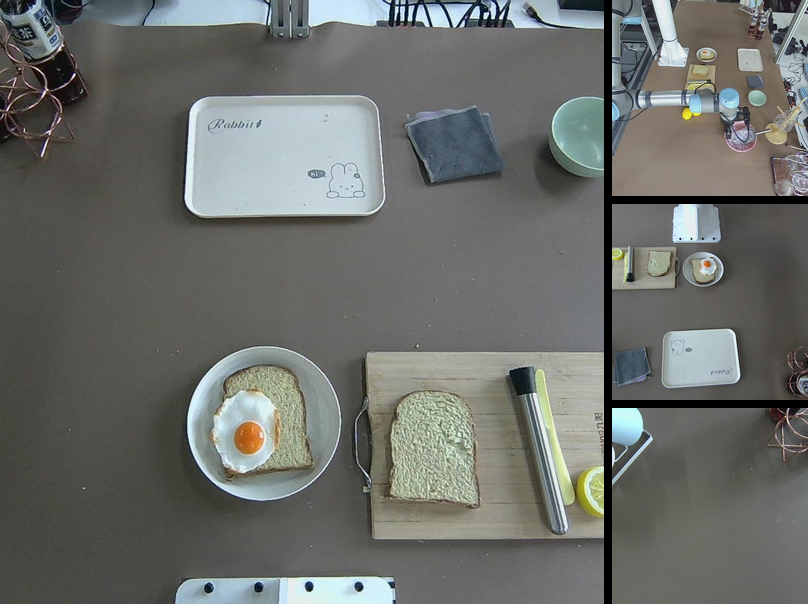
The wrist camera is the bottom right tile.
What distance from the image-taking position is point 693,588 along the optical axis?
40.7 cm

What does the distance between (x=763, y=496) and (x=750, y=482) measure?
47 mm

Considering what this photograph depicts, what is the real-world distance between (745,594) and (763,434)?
37.9 cm

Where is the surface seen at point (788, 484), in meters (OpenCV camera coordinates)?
(0.189, -0.053, 0.453)

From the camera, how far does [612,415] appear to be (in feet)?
1.01

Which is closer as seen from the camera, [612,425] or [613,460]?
[612,425]

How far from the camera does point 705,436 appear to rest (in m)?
0.46

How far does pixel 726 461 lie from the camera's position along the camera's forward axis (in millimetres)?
455

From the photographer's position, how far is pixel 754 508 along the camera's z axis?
0.44m

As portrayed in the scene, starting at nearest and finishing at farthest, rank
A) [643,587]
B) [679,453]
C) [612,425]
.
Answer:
[612,425] < [643,587] < [679,453]

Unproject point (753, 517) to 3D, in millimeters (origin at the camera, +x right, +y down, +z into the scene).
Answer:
(102, 27, 437)

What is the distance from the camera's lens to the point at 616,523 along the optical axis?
422 millimetres

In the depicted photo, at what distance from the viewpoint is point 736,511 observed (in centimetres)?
43.7

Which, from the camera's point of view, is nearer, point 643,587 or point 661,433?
point 643,587

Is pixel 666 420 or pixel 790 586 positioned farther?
pixel 666 420

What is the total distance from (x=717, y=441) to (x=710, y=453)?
3.5cm

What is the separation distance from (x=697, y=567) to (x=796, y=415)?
44.2cm

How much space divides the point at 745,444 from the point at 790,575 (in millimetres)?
323

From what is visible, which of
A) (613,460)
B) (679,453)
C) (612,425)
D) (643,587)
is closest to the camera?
(612,425)

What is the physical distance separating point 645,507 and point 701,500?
127 millimetres

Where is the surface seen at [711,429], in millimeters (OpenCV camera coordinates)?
(4, -188, 466)

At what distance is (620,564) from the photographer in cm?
40.9

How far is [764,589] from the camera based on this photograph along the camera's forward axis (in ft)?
1.36
